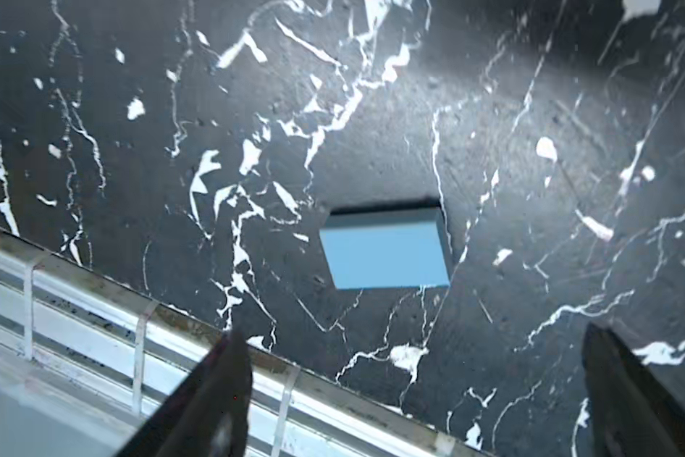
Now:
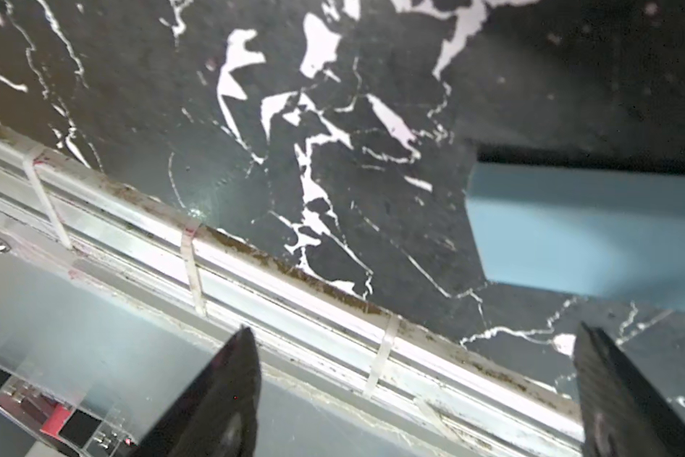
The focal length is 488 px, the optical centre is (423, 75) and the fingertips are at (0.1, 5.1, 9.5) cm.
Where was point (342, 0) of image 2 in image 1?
[262, 131]
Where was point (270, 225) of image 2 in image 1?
[208, 292]
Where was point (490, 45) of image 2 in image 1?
[328, 149]
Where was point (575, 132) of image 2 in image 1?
[370, 191]
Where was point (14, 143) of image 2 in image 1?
[19, 253]
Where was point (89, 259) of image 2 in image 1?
[44, 369]
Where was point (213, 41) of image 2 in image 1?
[193, 158]
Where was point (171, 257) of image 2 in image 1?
[124, 347]
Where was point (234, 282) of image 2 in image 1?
[172, 362]
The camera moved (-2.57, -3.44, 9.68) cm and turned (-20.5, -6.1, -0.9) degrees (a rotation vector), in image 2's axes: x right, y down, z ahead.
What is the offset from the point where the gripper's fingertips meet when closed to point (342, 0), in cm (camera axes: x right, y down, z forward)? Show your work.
In image 1: (262, 131)
Lens distortion: small, but non-square pixels can throw off triangulation
Depth ≈ 8.2 cm
Right of the camera = (x − centre x) × depth / focal length = (342 − 423) × 8.2 / 488 = -1.4 cm
Down from the camera = (y − centre y) × depth / focal length = (0 − 75) × 8.2 / 488 = -1.3 cm
Offset = (right, down, depth) − fingertips = (-1.4, -1.3, 8.2) − (0.1, 5.1, 9.5) = (-1.5, -6.4, -1.3) cm
Between the fingers? no
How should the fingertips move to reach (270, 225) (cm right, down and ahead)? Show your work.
In image 1: (208, 292)
Lens distortion: small, but non-square pixels can throw off triangulation
Depth ≈ 13.8 cm
Right of the camera ≈ -4.3 cm
Down from the camera ≈ 4.0 cm
Offset = (right, down, depth) − fingertips = (-4.3, 4.0, 13.8) − (0.1, 5.1, 9.5) = (-4.4, -1.1, 4.3) cm
Between the fingers? no
